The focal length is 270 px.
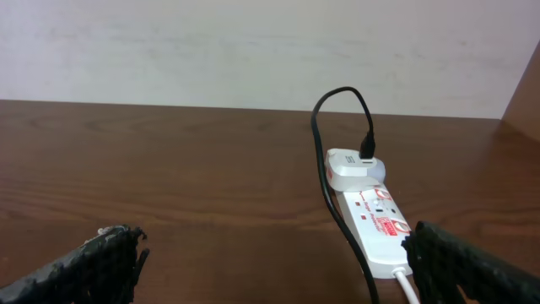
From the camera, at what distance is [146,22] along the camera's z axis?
0.526m

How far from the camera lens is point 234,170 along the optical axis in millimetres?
411

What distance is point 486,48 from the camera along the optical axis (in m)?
0.556

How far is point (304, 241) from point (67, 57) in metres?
0.594

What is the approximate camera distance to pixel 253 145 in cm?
47.4

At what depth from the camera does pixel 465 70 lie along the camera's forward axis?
1.903 ft

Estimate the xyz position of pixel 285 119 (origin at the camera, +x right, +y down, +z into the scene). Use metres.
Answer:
(0.037, -0.064, 0.566)

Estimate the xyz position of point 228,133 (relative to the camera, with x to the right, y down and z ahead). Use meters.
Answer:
(-0.073, -0.031, 0.508)

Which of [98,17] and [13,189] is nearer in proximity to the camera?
[13,189]

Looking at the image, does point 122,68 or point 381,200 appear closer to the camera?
point 381,200

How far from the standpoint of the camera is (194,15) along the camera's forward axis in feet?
1.708

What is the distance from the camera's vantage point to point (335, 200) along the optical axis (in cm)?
35.7

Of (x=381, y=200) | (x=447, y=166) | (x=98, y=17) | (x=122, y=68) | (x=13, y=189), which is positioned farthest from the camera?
(x=122, y=68)

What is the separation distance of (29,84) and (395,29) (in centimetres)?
77.2

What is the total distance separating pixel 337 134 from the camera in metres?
0.516

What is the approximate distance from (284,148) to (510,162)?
0.371 m

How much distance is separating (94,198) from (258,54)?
391 mm
